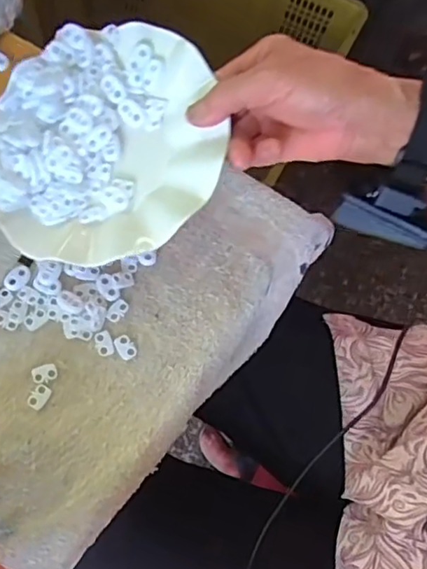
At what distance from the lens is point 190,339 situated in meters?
0.422

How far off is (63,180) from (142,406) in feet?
0.586

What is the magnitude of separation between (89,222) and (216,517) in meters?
0.267

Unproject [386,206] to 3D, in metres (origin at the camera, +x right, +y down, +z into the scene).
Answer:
(0.112, -0.050, 0.413)

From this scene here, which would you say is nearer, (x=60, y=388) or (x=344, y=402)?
(x=60, y=388)

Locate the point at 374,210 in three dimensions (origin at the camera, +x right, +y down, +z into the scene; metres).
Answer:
(0.105, -0.048, 0.416)

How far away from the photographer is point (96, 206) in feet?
1.352

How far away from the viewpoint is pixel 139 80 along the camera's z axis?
42.9 cm

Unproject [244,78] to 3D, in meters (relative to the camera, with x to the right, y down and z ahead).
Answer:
(0.016, -0.133, 0.388)

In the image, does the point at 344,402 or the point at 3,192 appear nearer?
the point at 3,192

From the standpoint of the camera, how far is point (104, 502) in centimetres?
37.0

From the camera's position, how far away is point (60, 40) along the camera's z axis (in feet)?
1.392

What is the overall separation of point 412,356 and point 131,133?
299 mm

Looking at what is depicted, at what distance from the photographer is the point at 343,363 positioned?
506 mm

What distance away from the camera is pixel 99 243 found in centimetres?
40.3

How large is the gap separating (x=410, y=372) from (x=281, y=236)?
0.535ft

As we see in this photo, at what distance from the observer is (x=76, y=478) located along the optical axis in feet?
1.218

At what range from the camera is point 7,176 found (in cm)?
39.7

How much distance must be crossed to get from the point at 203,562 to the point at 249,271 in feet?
0.769

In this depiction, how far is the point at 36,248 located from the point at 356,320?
11.78 inches
